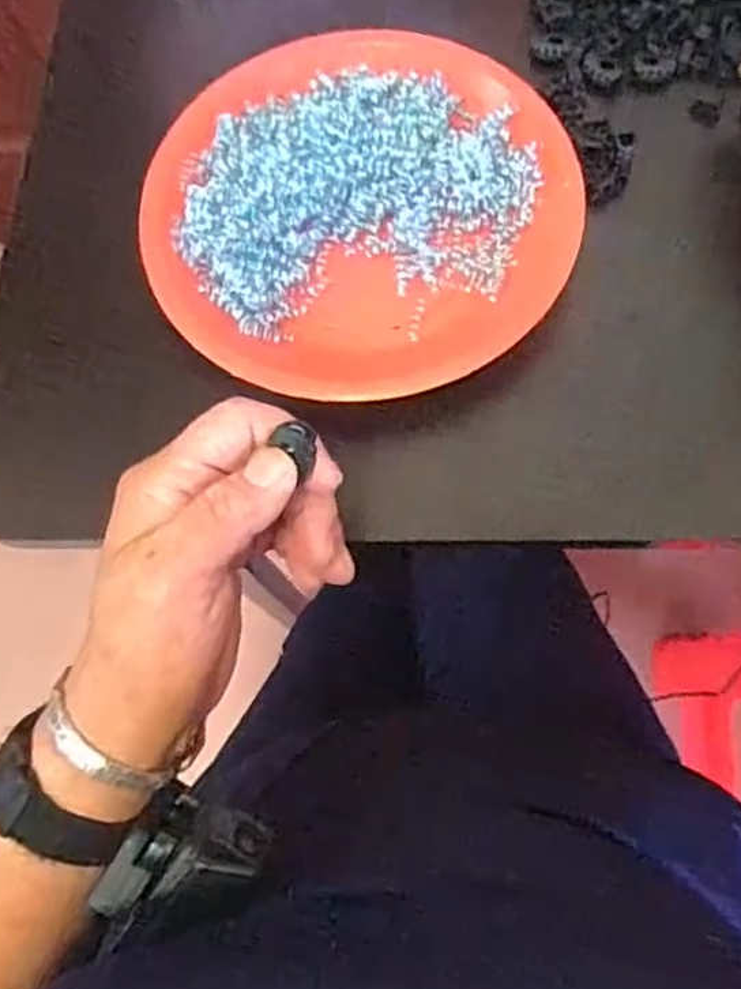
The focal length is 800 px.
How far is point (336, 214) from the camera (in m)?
0.360
